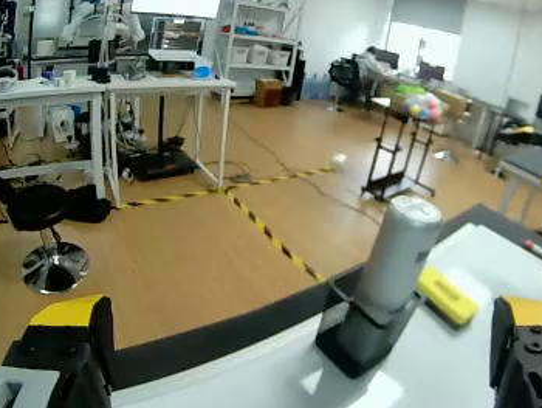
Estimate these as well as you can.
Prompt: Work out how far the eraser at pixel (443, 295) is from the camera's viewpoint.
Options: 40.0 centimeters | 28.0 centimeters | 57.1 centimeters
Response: 40.0 centimeters

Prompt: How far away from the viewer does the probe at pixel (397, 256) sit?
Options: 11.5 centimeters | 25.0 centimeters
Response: 25.0 centimeters

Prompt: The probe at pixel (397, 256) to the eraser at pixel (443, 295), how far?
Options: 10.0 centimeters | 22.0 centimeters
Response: 22.0 centimeters

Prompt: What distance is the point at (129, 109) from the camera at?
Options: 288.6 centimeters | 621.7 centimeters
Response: 288.6 centimeters

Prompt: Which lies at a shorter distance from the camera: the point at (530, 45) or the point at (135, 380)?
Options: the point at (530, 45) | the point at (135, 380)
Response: the point at (135, 380)

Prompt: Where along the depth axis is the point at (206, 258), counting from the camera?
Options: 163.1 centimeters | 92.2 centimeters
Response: 163.1 centimeters

